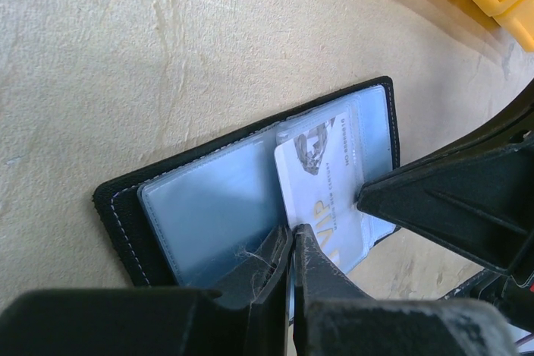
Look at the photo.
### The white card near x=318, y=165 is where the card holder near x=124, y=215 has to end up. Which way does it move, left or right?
Right.

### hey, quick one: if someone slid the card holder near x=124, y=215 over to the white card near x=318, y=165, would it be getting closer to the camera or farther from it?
Farther.

